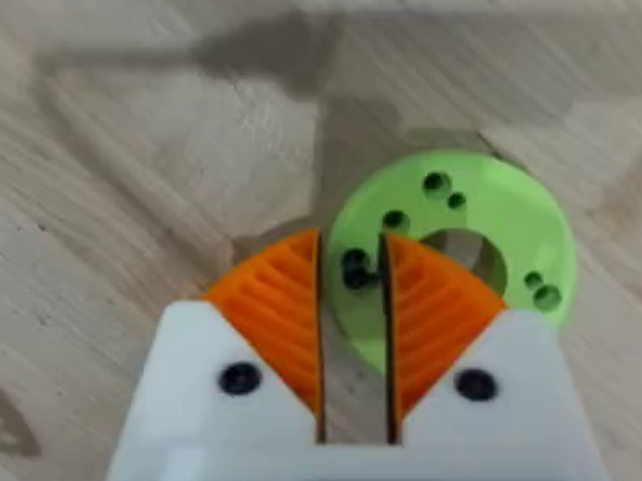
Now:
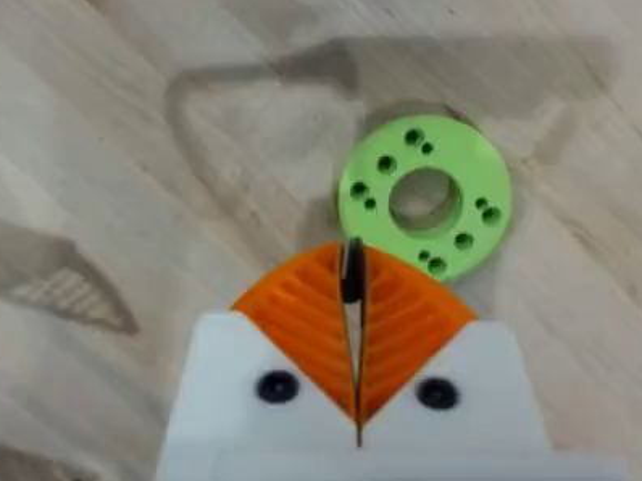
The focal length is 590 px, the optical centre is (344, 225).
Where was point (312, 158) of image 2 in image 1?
[287, 211]
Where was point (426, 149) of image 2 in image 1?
[454, 202]
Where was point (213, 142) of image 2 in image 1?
[142, 189]
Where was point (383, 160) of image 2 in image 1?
[390, 216]
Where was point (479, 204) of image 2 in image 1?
[530, 280]
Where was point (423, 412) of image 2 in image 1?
on the gripper
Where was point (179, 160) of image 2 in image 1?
[93, 214]
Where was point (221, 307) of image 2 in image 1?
hidden
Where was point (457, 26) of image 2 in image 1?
[499, 21]
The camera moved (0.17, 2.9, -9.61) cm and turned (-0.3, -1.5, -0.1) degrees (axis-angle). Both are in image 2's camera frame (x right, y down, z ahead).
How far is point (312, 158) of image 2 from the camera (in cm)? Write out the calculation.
Same point in image 1: (287, 211)
Lens distortion: small
With the camera's turn undone = (287, 211) rotated by (0.3, 1.5, 0.1) degrees = (303, 208)
Parallax in y = 208 - 158 = 50 px
Pixels from centre = 208 - 225 = -17 px
Depth = (focal length × move down - pixels from centre × move ahead) / parallax = (590 × 2.9 - (-17) × (-9.61)) / 50 = (1711 - 163.37) / 50 = 1547.63 / 50 = 31.0 cm
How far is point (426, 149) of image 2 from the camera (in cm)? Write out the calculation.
Same point in image 1: (454, 202)
Lens distortion: small
With the camera's turn undone = (454, 202) rotated by (0.3, 1.5, 0.1) degrees = (470, 199)
Parallax in y = 199 - 149 = 50 px
Pixels from centre = 199 - 225 = -26 px
Depth = (focal length × move down - pixels from centre × move ahead) / parallax = (590 × 2.9 - (-26) × (-9.61)) / 50 = (1711 - 249.86) / 50 = 1461.14 / 50 = 29.2 cm
